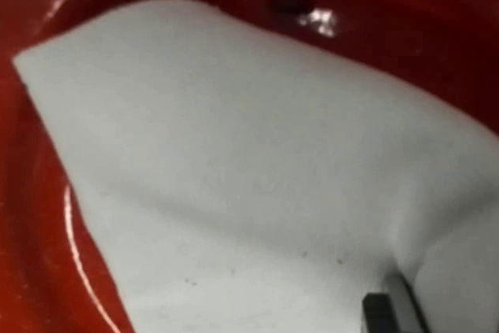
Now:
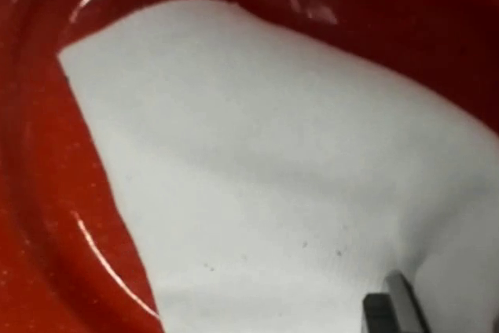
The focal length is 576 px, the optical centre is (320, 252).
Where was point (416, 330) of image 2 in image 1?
on the gripper
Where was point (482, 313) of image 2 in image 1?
on the gripper
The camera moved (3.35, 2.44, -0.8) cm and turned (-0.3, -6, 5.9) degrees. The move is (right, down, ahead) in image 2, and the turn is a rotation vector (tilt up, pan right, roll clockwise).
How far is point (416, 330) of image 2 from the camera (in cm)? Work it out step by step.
In image 1: it moves with the camera, so can't triangulate
Depth ≈ 13.9 cm
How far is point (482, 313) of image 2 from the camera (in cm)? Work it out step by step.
In image 1: it moves with the camera, so can't triangulate
Depth ≈ 13.9 cm
